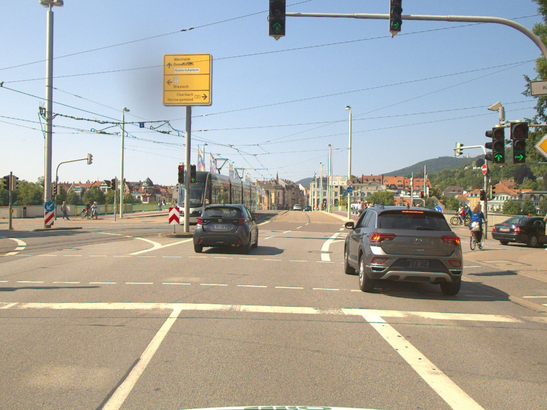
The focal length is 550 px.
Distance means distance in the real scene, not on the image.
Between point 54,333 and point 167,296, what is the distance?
2725mm

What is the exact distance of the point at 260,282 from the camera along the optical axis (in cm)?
1088

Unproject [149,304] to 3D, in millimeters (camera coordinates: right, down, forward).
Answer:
(-1865, 1426, 8246)

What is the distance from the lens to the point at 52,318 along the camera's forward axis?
24.2 feet

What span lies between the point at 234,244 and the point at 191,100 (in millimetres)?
11378

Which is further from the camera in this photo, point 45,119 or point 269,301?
point 45,119

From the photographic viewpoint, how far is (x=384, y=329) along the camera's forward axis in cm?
694

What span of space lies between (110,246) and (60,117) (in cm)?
1520

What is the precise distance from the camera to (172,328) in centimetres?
675

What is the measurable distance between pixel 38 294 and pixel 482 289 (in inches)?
325

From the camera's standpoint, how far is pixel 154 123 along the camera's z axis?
29590 mm

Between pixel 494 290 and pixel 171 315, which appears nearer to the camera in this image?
pixel 171 315

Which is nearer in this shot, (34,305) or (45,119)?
(34,305)

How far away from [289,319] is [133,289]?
139 inches

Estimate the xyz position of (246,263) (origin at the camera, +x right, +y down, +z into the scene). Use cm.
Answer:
(-70, 144, 1438)

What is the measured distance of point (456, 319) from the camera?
782cm

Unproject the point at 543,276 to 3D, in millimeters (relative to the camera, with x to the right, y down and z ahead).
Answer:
(6076, 1539, 12603)

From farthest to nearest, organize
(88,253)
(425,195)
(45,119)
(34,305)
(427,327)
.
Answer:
1. (425,195)
2. (45,119)
3. (88,253)
4. (34,305)
5. (427,327)

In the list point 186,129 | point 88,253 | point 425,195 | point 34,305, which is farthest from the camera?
point 425,195

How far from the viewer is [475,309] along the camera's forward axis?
8.71m

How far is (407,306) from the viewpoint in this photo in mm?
8934

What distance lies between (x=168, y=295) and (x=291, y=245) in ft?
39.3

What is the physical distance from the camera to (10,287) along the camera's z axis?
9.93 m
